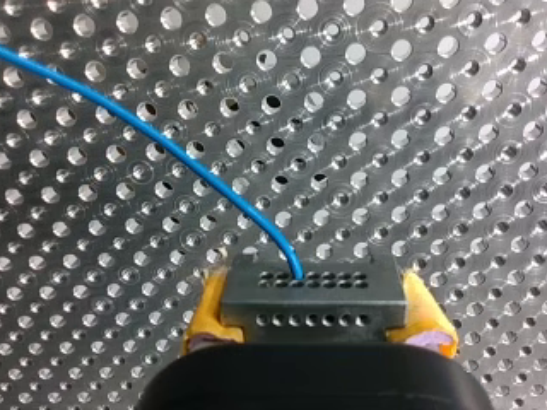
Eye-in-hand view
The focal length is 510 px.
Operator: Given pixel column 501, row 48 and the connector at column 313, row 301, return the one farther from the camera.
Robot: pixel column 501, row 48
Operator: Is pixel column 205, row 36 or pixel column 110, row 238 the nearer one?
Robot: pixel column 205, row 36
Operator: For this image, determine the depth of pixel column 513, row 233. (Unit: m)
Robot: 0.258
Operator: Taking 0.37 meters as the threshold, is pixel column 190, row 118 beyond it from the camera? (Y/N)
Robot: N.
